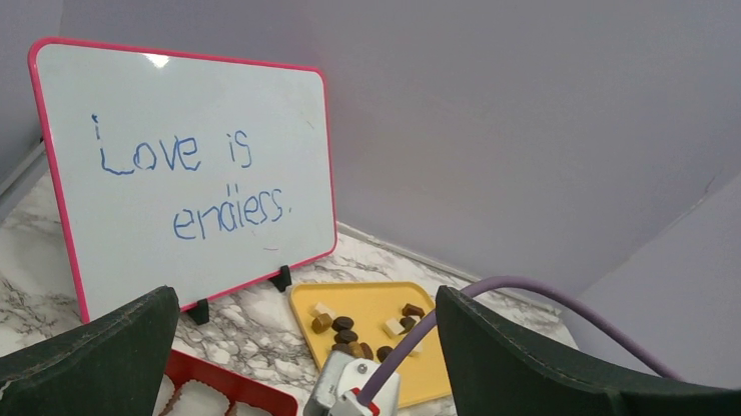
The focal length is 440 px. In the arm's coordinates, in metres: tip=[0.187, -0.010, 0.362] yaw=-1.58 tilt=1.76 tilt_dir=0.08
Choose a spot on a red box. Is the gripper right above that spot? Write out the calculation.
Red box: pixel (188, 368)
Where the gripper would land: below the image
Offset right in the image ≈ 0.007 m
Offset up in the image ≈ 0.172 m
Image right, in the arm's axes = (cos(yaw), sin(yaw)) = (cos(-1.58), sin(-1.58)) = (-0.009, -1.000)
Image up, in the arm's axes = (-sin(yaw), cos(yaw)) = (1.000, -0.009)
Move = offset right × image right + offset up × image up = 0.007 × (-0.009, -1.000) + 0.172 × (1.000, -0.009) = (0.172, -0.009) m
New position = tip + move = (0.187, -0.010) + (0.172, -0.009) = (0.359, -0.019) m
Length of the move = √(0.172² + (-0.009)²) = 0.172 m
Lined up (within 0.02 m)? 0.172 ≥ 0.02, so no
